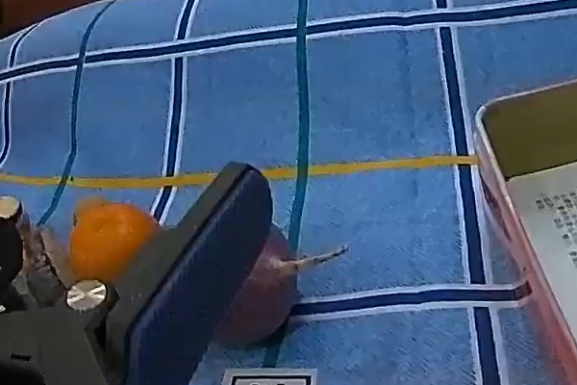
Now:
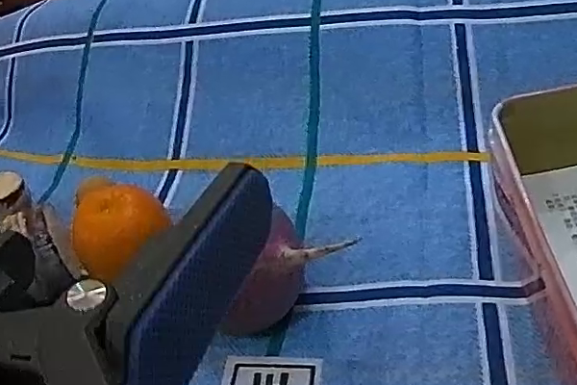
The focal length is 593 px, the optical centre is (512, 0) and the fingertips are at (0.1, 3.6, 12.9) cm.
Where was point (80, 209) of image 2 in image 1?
[77, 229]
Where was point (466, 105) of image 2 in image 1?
[454, 108]
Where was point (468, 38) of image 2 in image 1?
[454, 40]
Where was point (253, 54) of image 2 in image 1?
[242, 67]
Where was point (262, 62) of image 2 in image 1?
[251, 74]
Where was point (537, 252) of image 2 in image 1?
[522, 255]
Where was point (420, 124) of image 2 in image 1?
[410, 129]
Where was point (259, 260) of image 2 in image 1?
[254, 269]
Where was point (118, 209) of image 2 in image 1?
[114, 227]
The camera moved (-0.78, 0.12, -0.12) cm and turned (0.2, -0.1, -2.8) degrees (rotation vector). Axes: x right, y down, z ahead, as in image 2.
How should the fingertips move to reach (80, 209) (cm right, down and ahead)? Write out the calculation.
Same point in image 1: (77, 229)
Lens distortion: too large to triangulate
Depth ≈ 18.7 cm
Right of the camera ≈ -18.1 cm
Down from the camera ≈ 8.7 cm
Offset = (right, down, depth) − fingertips = (-18.1, 8.7, 18.7) − (0.1, 3.6, 12.9) = (-18.2, 5.1, 5.8) cm
Between the fingers? no
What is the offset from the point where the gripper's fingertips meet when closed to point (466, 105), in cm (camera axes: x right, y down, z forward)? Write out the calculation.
Same point in image 1: (454, 108)
Lens distortion: small
Without the rotation = (454, 108) rotated by (-0.2, 0.1, 2.8) degrees = (450, 107)
Parallax in x = 450 − 466 = -16 px
Pixels from centre = 450 − 512 = -62 px
Depth = (focal length × move right − pixels from centre × move ahead) ÷ parallax = (593 × (-0.78) − (-62) × (-0.12)) ÷ (-16) = (-462.54 − 7.44) ÷ (-16) = -469.98 ÷ (-16) = 29.4 cm
Right of the camera = (x − centre x) × depth ÷ focal length = (466 − 512) × 29.4 ÷ 593 = -2.3 cm
Down from the camera = (y − centre y) × depth ÷ focal length = (105 − 0) × 29.4 ÷ 593 = 5.2 cm
Offset = (right, down, depth) − fingertips = (-2.3, 5.2, 29.4) − (0.1, 3.6, 12.9) = (-2.4, 1.6, 16.5) cm
Between the fingers? no
